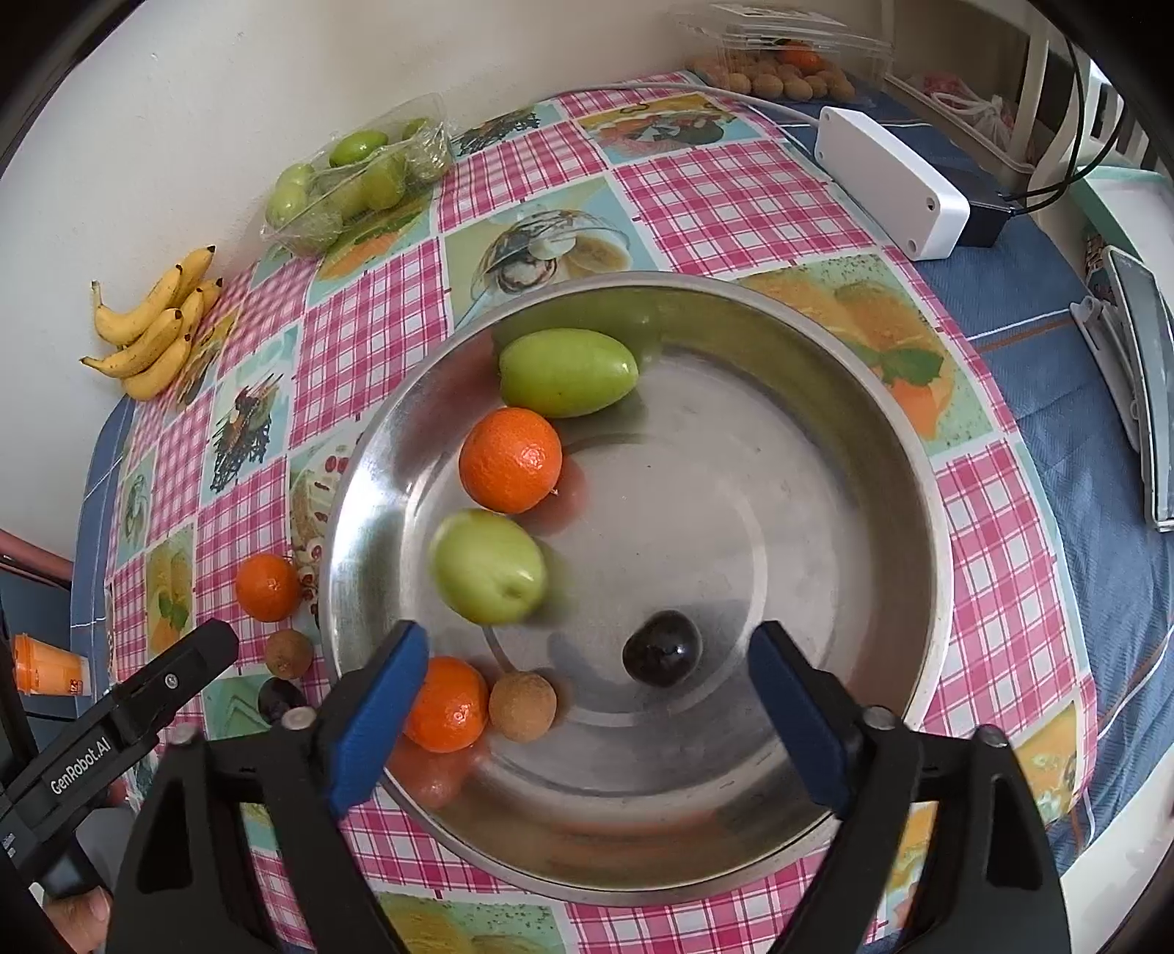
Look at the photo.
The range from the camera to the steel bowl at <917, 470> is 4.7 inches.
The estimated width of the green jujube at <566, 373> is 1.4 inches.
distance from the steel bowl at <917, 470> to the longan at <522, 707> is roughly 6.2 inches
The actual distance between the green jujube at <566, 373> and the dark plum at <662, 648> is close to 4.1 inches.
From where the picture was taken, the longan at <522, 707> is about 5.7 inches away.
